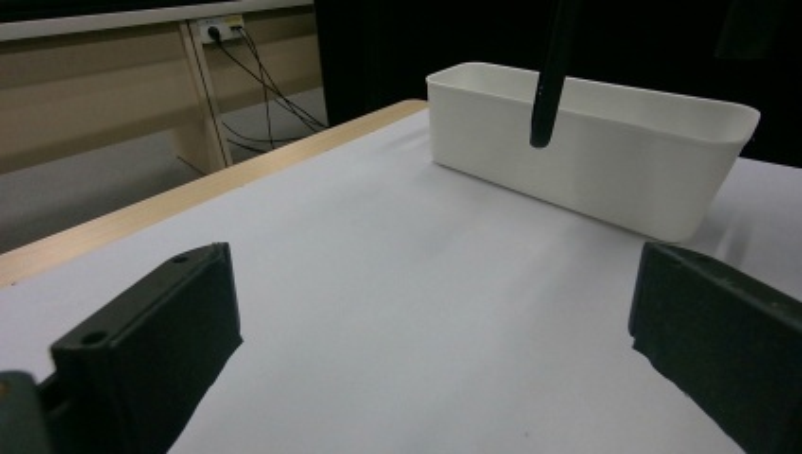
- the white bin distance to camera: 32 cm
- the white bin end-to-end length: 26 cm
